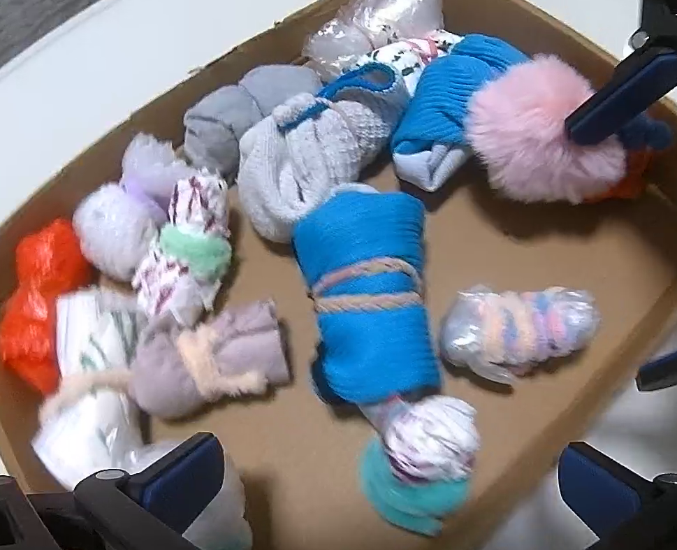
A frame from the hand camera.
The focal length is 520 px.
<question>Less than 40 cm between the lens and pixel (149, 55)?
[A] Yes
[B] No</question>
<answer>A</answer>
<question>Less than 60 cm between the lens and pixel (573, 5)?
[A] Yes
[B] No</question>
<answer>A</answer>
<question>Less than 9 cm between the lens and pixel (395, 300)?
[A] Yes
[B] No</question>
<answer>B</answer>
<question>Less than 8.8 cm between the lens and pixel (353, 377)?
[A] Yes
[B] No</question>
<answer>B</answer>
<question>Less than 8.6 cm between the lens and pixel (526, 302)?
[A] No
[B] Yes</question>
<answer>A</answer>
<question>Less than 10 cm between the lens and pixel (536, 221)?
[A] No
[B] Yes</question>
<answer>A</answer>
